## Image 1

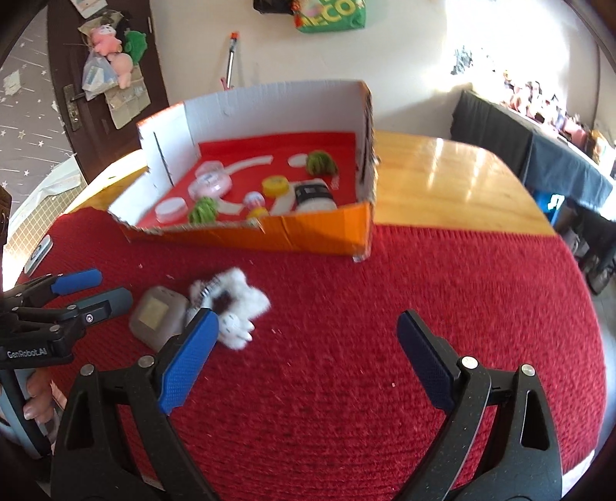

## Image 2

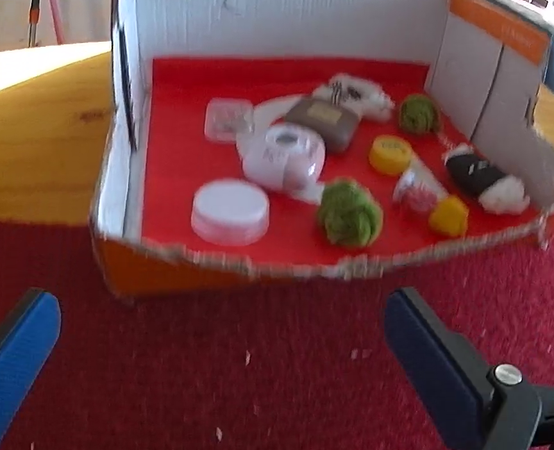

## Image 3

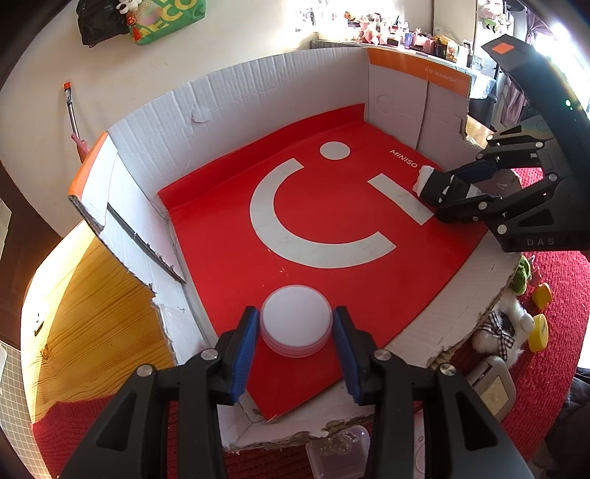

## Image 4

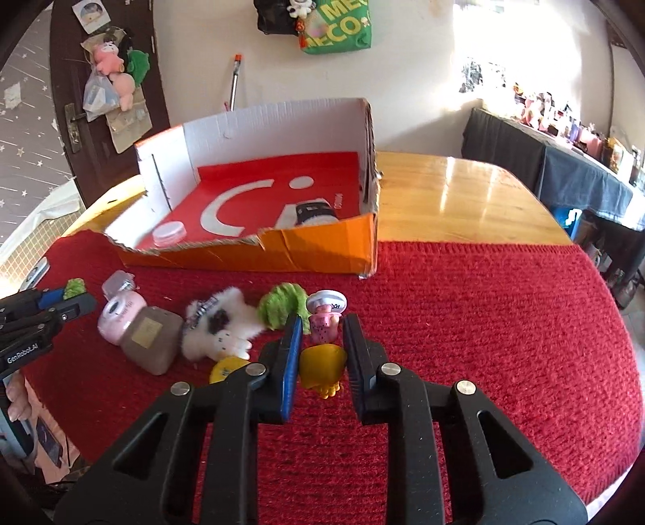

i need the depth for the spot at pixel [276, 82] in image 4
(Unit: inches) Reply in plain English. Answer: Estimated at 41.8 inches.
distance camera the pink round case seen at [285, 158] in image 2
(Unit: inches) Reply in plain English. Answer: 8.4 inches from the camera.
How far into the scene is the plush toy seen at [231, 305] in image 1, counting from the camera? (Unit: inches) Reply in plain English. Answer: The camera is 6.0 inches from the plush toy seen at [231, 305] in image 1.
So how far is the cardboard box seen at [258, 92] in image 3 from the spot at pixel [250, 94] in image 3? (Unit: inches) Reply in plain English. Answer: roughly 0.3 inches
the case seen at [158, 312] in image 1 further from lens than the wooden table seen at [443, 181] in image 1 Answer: No
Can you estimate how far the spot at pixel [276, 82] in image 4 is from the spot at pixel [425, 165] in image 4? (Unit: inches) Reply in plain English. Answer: It comes to 43.9 inches.
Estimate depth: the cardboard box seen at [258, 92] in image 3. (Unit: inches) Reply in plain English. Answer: 6.6 inches from the camera.
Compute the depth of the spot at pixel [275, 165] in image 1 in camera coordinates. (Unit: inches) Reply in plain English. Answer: Roughly 12.3 inches.
